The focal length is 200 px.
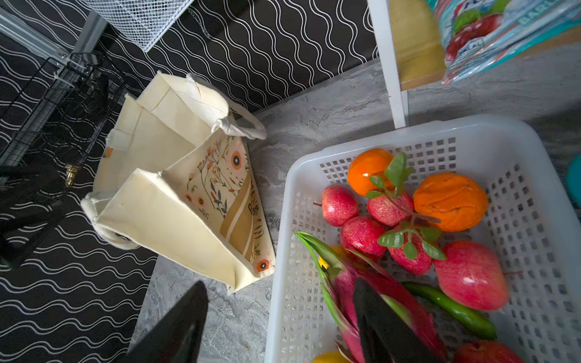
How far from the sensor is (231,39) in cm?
49.9

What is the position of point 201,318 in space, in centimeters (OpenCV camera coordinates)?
(-3.5, 5.8, 8.9)

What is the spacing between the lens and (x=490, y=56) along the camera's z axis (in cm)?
13.8

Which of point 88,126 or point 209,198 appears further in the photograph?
point 88,126

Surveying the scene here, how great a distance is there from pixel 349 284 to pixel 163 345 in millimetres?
222

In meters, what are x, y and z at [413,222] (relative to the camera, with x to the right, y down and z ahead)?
(0.156, 0.050, 0.238)

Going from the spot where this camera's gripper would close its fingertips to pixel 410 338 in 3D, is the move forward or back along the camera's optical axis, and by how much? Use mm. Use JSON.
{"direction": "back", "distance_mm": 33}

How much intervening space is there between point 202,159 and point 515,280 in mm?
357

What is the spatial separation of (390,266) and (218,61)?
592 mm

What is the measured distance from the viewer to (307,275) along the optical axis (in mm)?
298

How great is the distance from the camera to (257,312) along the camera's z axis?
1.265 ft

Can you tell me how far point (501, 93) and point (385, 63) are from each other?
9.60 inches

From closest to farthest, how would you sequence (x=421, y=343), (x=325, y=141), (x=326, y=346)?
(x=421, y=343) → (x=326, y=346) → (x=325, y=141)

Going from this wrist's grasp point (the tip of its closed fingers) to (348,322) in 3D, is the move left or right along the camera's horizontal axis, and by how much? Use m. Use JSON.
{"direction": "right", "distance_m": 0.071}

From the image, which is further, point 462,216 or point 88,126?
point 88,126

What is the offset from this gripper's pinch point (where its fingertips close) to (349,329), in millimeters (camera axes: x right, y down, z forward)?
(71, 96, 113)

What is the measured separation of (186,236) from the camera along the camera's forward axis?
295mm

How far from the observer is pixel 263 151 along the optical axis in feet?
1.826

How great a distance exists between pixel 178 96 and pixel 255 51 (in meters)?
0.230

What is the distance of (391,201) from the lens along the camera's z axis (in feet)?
0.778

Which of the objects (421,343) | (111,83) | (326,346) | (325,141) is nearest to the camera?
(421,343)

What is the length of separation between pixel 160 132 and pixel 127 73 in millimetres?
376

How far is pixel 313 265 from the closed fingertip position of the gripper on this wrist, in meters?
0.235

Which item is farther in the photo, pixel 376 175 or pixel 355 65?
pixel 355 65

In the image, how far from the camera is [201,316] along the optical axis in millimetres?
89

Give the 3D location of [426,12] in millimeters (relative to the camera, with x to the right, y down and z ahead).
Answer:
(159, -167, 220)

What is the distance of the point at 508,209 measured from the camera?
0.197 metres
